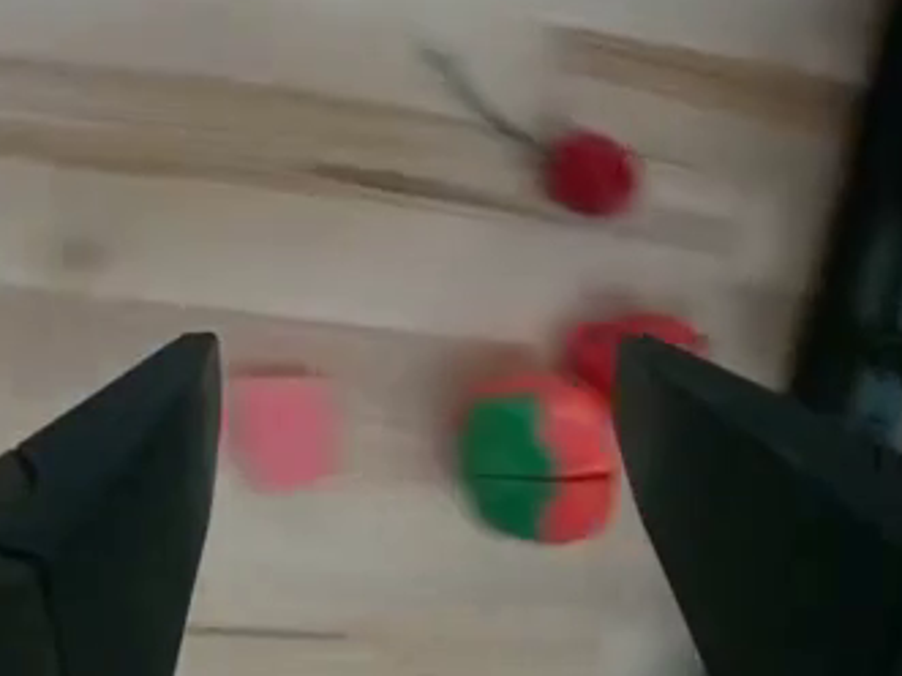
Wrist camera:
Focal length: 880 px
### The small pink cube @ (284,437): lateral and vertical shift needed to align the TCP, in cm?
Left by 2.9 cm and down by 8.3 cm

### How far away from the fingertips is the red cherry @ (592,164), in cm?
14.0 cm

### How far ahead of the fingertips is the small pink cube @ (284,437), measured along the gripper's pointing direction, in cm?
10.7 cm

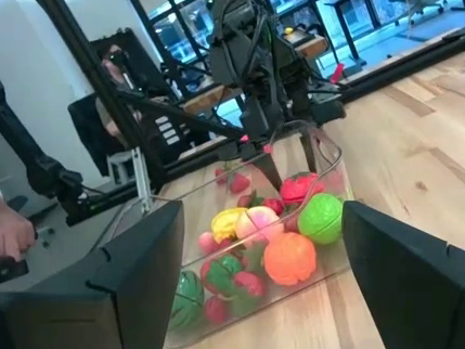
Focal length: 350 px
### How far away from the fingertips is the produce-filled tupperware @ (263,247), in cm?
20.5 cm

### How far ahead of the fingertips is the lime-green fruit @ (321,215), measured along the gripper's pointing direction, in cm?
17.4 cm

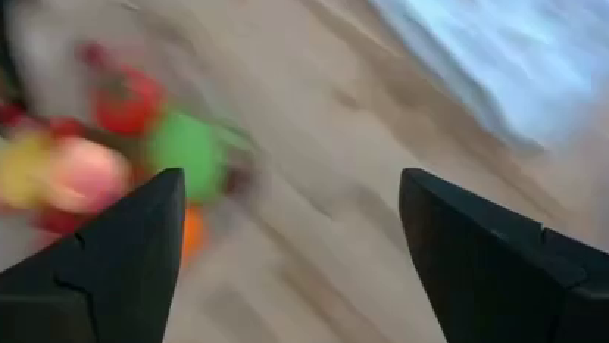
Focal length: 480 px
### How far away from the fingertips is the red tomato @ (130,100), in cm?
26.6 cm

